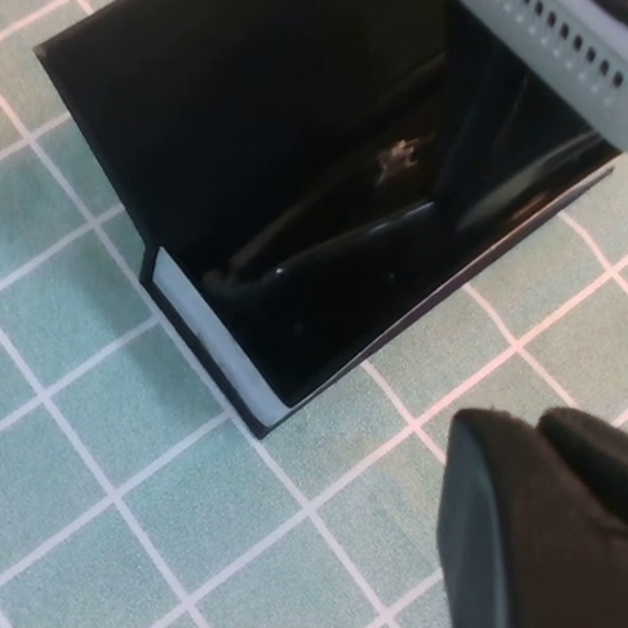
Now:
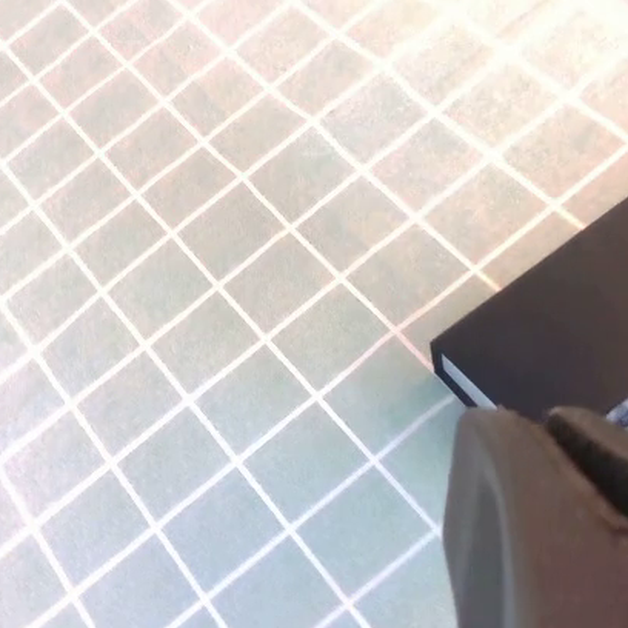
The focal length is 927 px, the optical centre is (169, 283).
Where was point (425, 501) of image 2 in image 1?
[101, 454]
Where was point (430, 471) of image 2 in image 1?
[112, 416]
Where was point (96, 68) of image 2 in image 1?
out of view
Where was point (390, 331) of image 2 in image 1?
[85, 222]
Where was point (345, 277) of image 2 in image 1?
[34, 138]
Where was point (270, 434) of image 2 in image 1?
out of view
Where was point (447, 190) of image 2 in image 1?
hidden
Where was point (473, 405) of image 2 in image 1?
[180, 336]
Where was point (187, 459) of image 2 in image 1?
out of view
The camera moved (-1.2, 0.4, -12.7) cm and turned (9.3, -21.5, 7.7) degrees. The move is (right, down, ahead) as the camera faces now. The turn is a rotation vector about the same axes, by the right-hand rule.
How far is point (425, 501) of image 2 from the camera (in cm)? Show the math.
In image 1: (101, 454)
Lens distortion: small
Corrected for the turn = (101, 454) rotated by (-9.3, 21.5, -7.7) degrees = (500, 614)
Parallax in y = 614 − 501 = 113 px
Pixels from centre = 614 − 283 = 331 px
Depth = (focal length × move down − pixels from centre × move ahead) ÷ parallax = (927 × 0.4 − 331 × (-12.7)) ÷ 113 = (370.8 − (-4203.7)) ÷ 113 = 4574.5 ÷ 113 = 40.5 cm
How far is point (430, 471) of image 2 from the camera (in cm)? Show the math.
In image 1: (112, 416)
Lens distortion: small
Corrected for the turn = (112, 416) rotated by (-9.3, 21.5, -7.7) degrees = (506, 570)
Parallax in y = 570 − 471 = 99 px
Pixels from centre = 570 − 283 = 287 px
Depth = (focal length × move down − pixels from centre × move ahead) ÷ parallax = (927 × 0.4 − 287 × (-12.7)) ÷ 99 = (370.8 − (-3644.9)) ÷ 99 = 4015.7 ÷ 99 = 40.6 cm
